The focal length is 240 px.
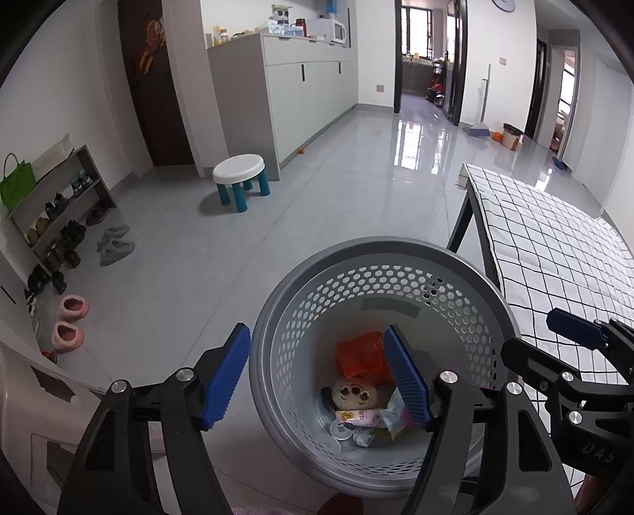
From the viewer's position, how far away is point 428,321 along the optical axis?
315 millimetres

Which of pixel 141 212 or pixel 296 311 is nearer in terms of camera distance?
pixel 296 311

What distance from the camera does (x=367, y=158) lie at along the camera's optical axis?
148.1 cm

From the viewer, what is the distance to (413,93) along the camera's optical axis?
3442mm

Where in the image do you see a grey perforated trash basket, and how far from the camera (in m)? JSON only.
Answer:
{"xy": [380, 254], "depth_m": 0.279}

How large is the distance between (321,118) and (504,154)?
75.80 inches

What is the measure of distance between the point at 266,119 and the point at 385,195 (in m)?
0.722

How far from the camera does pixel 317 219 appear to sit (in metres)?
1.052

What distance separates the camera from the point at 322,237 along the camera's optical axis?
972 millimetres

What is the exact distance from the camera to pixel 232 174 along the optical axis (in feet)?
3.236

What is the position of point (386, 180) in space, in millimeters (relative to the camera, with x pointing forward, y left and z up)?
(1283, -389, 483)

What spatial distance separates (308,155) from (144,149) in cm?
160.2

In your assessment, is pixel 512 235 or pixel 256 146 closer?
pixel 512 235

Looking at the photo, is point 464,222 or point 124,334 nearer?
point 464,222

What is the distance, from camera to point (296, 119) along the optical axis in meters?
1.300

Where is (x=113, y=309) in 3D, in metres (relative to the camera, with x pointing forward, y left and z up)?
(0.763, 0.879, -0.190)

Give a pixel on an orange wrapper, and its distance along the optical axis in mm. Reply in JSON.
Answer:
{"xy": [359, 357], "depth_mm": 349}

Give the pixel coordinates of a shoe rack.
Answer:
(56,214)

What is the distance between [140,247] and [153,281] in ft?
1.041

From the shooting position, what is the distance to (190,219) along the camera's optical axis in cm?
112.2
